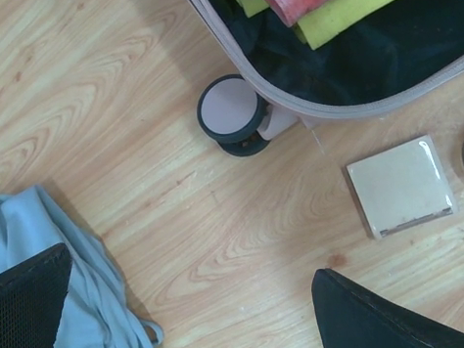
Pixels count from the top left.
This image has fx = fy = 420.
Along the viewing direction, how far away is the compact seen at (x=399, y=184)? 34 centimetres
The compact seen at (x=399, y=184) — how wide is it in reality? 7 centimetres
